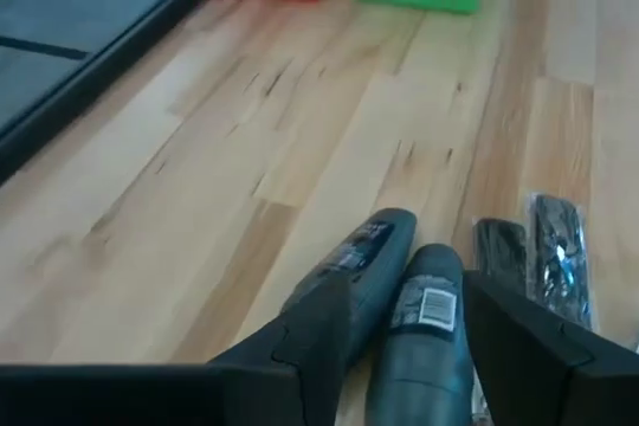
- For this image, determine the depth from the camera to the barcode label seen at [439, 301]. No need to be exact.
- Roughly 18 centimeters.
